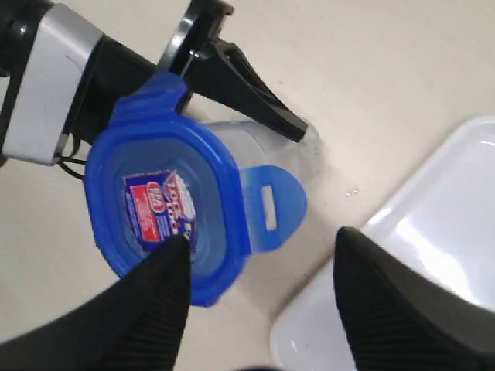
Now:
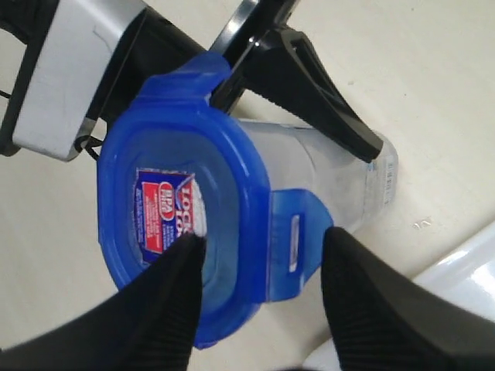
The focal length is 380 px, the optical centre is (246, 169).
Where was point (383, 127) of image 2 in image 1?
[311, 119]
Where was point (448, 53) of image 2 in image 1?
[353, 54]
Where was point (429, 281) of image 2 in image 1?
hidden
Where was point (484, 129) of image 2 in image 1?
[389, 110]
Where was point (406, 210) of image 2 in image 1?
[338, 184]
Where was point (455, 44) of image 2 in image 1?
[358, 46]
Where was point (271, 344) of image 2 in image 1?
[243, 318]
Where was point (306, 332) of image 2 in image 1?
[271, 302]
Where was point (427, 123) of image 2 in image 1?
[345, 111]
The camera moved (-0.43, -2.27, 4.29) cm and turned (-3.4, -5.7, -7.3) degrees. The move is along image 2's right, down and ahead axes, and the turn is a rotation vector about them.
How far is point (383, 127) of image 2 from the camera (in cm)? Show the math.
Match in image 1: (311, 119)
Lens distortion: small
With the camera's turn undone = (311, 119) rotated by (3.4, 5.7, 7.3) degrees = (359, 106)
Shift in x = 359 - 383 = -24 px
Pixels from centre = 359 - 246 = 113 px
Depth = (focal length · move right - pixels from centre · move ahead) / shift = (380 · (-0.43) - 113 · 4.29) / (-24) = (-163.4 - 484.77) / (-24) = -648.17 / (-24) = 27.0 cm
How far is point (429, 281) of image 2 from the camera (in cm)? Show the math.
Match in image 1: hidden, so can't triangulate
Estimated depth ≈ 25.4 cm
